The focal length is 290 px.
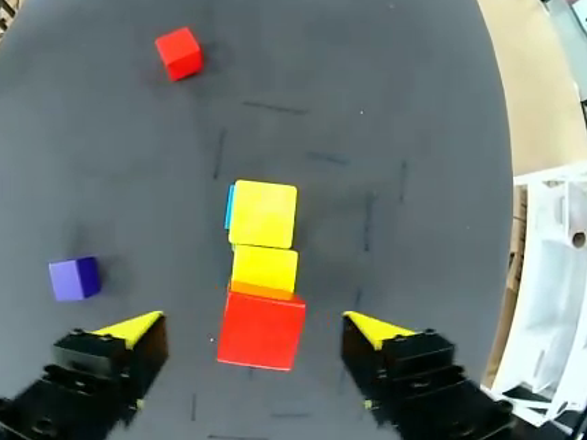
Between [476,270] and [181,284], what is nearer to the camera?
[181,284]

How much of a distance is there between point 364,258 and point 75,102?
29.7 centimetres

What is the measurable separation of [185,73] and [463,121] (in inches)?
11.32

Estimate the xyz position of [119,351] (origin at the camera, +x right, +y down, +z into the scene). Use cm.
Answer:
(-4.9, 3.8, 6.6)

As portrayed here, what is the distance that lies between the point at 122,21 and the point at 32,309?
0.299 meters

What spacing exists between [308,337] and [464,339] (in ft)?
0.604

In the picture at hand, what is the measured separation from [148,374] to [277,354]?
0.050m

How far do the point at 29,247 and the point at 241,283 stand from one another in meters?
0.219

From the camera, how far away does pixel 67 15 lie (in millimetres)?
188

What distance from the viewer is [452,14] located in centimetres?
28.3

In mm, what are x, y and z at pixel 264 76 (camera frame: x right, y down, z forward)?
(-23, -125, 229)

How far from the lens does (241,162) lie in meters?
0.222

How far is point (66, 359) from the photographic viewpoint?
55 millimetres

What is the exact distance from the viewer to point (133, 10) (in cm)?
20.6

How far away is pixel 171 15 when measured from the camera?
8.42 inches

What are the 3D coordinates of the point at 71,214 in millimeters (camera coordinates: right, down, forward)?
(-185, -4, 191)

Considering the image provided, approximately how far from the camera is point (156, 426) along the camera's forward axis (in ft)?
0.644

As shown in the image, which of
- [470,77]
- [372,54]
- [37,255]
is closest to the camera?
[37,255]

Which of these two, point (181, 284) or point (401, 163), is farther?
point (401, 163)

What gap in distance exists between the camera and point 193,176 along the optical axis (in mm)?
214

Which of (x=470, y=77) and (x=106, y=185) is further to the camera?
(x=470, y=77)

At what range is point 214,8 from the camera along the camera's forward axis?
22.2cm

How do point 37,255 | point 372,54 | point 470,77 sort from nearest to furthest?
1. point 37,255
2. point 372,54
3. point 470,77
